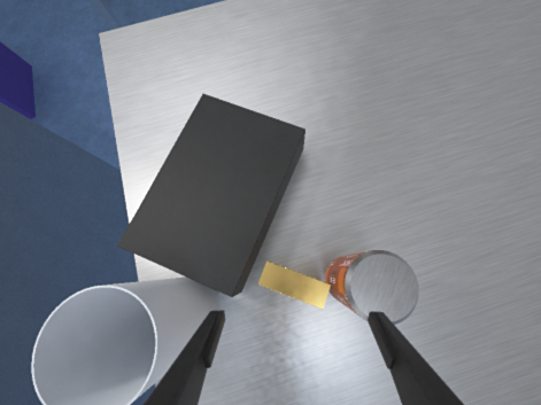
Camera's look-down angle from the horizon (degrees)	72
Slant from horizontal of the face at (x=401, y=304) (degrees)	0
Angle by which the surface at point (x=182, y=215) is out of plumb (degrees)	90
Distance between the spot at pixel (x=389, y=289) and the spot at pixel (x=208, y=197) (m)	0.23
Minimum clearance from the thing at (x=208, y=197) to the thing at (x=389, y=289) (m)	0.10
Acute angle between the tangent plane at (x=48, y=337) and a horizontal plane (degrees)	90
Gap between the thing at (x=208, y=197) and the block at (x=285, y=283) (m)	0.02
